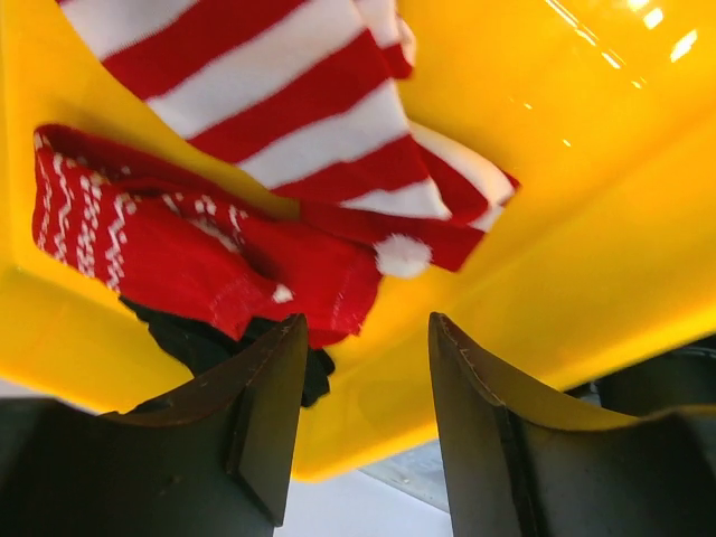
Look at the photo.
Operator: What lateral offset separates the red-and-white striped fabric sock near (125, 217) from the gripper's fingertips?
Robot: 91 millimeters to the left
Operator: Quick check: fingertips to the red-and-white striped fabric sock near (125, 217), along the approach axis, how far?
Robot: Roughly 38 millimeters
